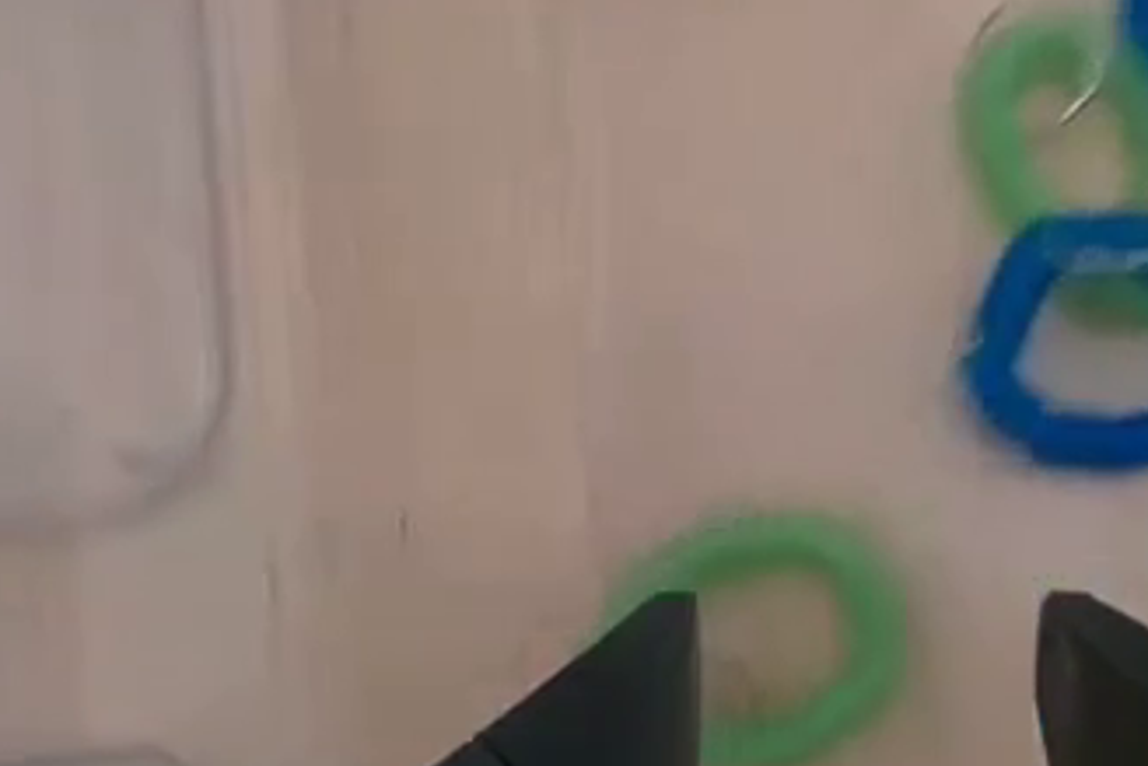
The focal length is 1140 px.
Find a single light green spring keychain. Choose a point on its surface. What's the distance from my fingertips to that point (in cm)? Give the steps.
Where the fingertips would meet: at (853, 666), depth ≈ 10.9 cm
Single light green spring keychain: at (761, 645), depth ≈ 20.3 cm
Forward = object depth − fingertip depth = 20.3 − 10.9 = 9.4 cm
Right of the fingertips ≈ -0.7 cm
Down from the fingertips ≈ 1.2 cm
Distance = √(forward² + right² + down²) = √(9.4² + (-0.7)² + 1.2²) = 9.5 cm
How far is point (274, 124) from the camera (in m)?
0.21
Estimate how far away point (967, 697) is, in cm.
20.2
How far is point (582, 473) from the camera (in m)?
0.20
